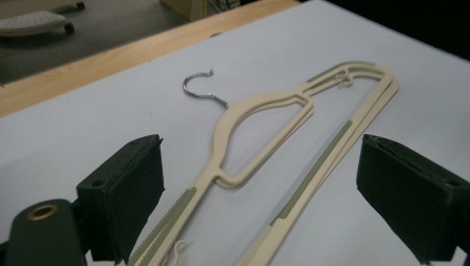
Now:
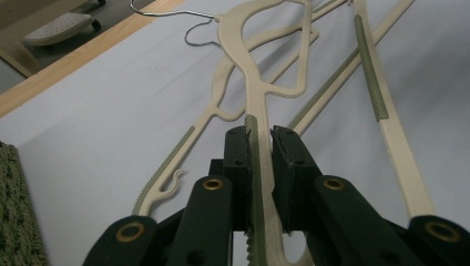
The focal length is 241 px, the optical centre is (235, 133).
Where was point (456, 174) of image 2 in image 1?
out of view
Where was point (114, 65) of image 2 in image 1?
[104, 100]
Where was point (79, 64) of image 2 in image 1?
[59, 87]
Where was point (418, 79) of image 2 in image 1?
hidden
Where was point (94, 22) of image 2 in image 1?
[68, 25]
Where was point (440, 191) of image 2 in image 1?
out of view
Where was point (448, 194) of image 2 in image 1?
out of view
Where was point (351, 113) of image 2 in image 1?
[342, 198]
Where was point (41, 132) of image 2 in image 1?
[2, 165]
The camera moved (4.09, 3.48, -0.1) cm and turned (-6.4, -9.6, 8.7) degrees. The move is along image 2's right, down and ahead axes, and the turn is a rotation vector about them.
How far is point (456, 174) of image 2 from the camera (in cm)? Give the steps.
Match in image 1: out of view, so can't triangulate
Depth by eye ≈ 16.5 cm
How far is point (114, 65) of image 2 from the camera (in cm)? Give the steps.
Match in image 1: (104, 100)
Lens distortion: small
With the camera's turn undone = (104, 100) rotated by (6.4, 9.6, -8.7) degrees = (145, 92)
Parallax in x = 145 - 114 = 31 px
Pixels from centre = 145 - 235 = -90 px
Depth = (focal length * move right - pixels from centre * move ahead) / parallax = (241 * 4.09 - (-90) * (-0.1)) / 31 = (985.69 - 9) / 31 = 976.69 / 31 = 31.5 cm
